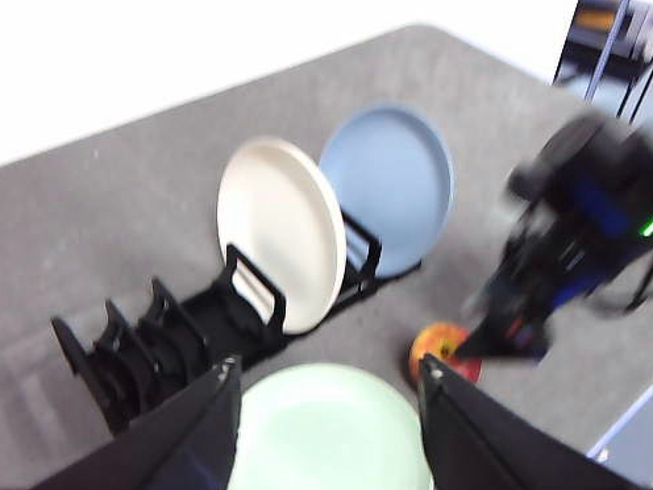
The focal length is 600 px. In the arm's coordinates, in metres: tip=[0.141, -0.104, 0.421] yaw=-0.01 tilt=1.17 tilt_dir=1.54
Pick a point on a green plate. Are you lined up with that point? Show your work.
Green plate: pixel (328, 465)
Where the gripper would land if lowered straight down: below the picture
Offset right in the picture ≈ 0.015 m
Offset up in the picture ≈ 0.189 m
Picture right, in the arm's axes = (cos(yaw), sin(yaw)) = (cos(-0.01), sin(-0.01)) = (1.000, -0.010)
Picture up, in the arm's axes = (-sin(yaw), cos(yaw)) = (0.010, 1.000)
Move = offset right × picture right + offset up × picture up = 0.015 × (1.000, -0.010) + 0.189 × (0.010, 1.000) = (0.017, 0.189) m
New position = tip + move = (0.141, -0.104) + (0.017, 0.189) = (0.158, 0.085) m
Distance to move = √(0.017² + 0.189²) = 0.190 m
Lined up (within 0.02 m)? 0.190 ≥ 0.02, so no
